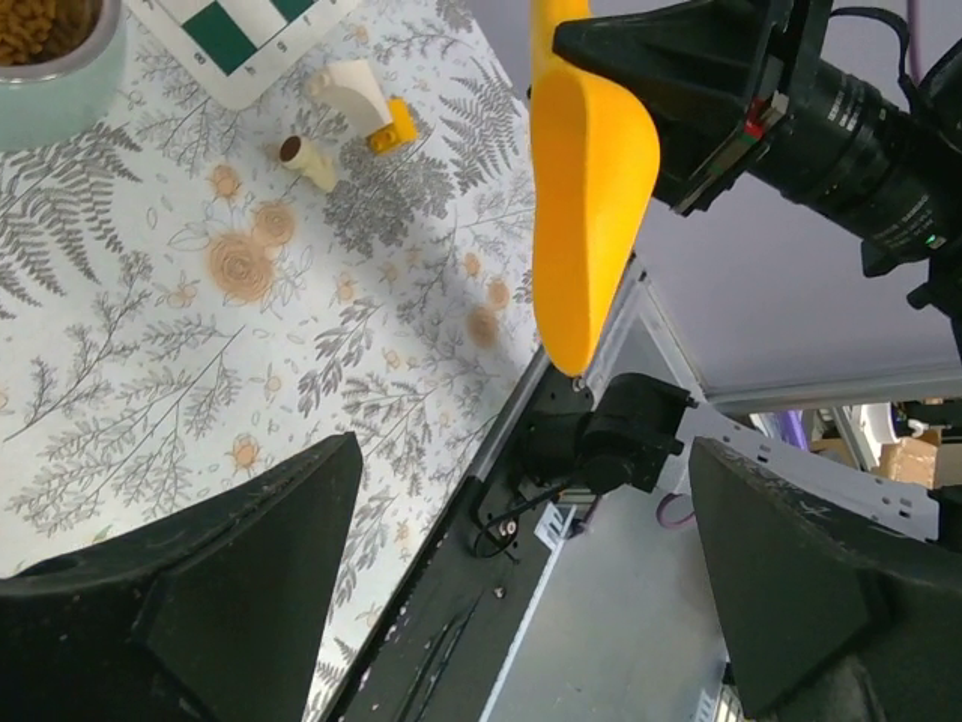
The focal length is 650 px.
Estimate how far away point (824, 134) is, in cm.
27.5
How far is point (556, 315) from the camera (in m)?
0.23
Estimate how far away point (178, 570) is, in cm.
7.3
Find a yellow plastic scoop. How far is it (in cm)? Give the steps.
Location: (595, 143)
Edges: (535, 188), (653, 188)
Size in pixels = 653 - 535 = 118 px
Actual size: about 4.4 cm
Distance = focal length * actual size / size in pixels = 650 * 4.4 / 118 = 24.2 cm
